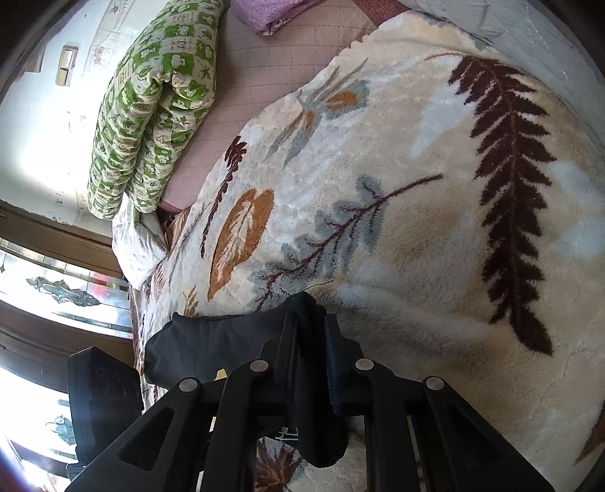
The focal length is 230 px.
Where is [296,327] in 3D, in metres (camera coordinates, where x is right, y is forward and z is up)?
(-0.006, 0.107, -0.032)

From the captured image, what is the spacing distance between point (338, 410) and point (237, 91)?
0.411 metres

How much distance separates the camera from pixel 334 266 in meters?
0.155

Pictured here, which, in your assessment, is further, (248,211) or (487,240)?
(248,211)

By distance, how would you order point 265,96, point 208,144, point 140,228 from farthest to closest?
point 140,228, point 208,144, point 265,96

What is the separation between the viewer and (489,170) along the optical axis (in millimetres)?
92

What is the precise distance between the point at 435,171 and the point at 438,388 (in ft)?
0.375

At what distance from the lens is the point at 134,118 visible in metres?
0.212

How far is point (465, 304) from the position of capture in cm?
9.2

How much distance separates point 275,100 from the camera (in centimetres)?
31.1

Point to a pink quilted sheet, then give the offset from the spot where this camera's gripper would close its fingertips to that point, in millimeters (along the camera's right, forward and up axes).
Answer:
[257, 68], offset (-78, 127, 325)

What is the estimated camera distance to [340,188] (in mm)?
168

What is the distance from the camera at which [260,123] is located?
1.047 feet

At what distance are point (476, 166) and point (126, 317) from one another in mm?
1572

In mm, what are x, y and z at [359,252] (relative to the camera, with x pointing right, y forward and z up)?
(32, 144, 5)

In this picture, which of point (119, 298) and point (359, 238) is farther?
point (119, 298)

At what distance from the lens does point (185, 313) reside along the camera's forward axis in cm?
36.8

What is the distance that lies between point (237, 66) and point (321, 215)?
0.295 metres
